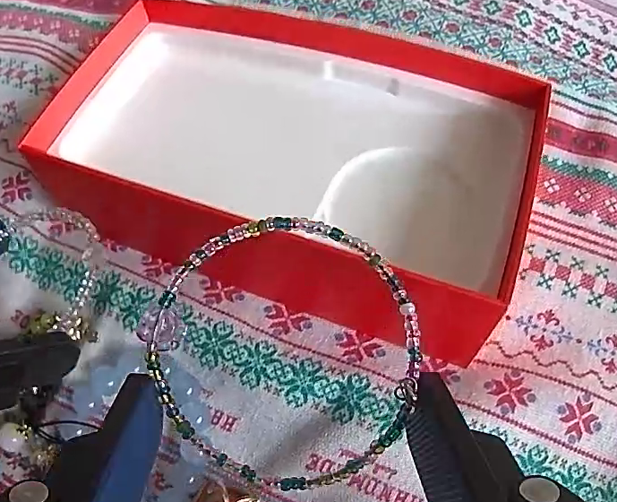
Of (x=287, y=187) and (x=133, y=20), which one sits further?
(x=133, y=20)

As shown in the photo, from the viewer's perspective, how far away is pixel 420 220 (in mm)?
186

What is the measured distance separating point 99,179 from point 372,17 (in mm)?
166

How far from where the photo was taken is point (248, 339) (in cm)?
19.9

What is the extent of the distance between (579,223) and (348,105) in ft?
0.370

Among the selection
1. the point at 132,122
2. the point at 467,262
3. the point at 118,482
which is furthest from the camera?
the point at 132,122

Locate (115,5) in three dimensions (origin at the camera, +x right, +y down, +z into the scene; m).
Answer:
(-0.112, -0.143, 0.285)

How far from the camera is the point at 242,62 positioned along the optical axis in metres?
0.223

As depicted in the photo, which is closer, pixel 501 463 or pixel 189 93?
pixel 501 463

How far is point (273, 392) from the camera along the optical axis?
190 mm

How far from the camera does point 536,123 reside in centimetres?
18.7

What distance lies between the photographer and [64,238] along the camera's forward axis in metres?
0.233

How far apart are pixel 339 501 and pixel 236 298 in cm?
8.7

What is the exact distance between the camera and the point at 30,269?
22.7cm

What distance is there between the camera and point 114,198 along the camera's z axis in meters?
0.190

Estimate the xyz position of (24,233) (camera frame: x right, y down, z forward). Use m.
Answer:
(-0.130, -0.008, 0.229)

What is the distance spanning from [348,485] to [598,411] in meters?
0.095
